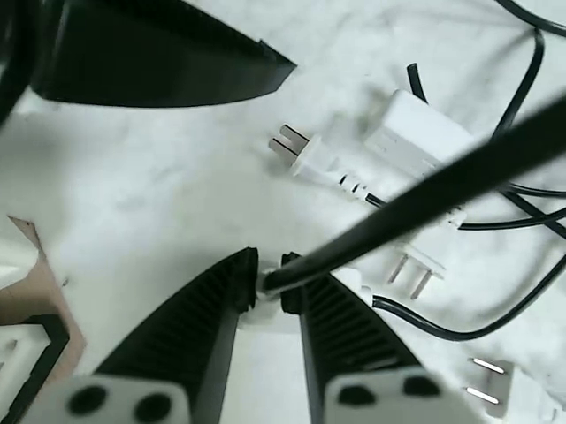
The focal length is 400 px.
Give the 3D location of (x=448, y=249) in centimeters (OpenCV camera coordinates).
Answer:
(7.5, 1.9, 17.8)

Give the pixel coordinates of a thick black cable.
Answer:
(424, 189)

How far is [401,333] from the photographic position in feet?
0.59

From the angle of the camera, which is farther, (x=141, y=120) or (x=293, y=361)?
(x=141, y=120)

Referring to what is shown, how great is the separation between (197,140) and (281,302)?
11.1 cm

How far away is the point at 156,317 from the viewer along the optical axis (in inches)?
3.96

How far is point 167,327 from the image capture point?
9.7 centimetres

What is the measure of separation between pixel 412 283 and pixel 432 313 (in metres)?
0.01

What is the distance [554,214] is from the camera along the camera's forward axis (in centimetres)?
18.9

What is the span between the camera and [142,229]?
192 millimetres

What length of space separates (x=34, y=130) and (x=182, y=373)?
7.04 inches

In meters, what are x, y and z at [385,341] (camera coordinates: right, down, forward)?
(0.024, 0.031, 0.092)

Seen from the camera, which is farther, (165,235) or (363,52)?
(363,52)

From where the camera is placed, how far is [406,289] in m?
0.18

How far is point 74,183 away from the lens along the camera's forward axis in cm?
19.8

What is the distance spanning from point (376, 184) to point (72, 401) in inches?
6.34

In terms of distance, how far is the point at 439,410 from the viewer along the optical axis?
7.1cm

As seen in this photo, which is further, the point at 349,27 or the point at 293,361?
the point at 349,27
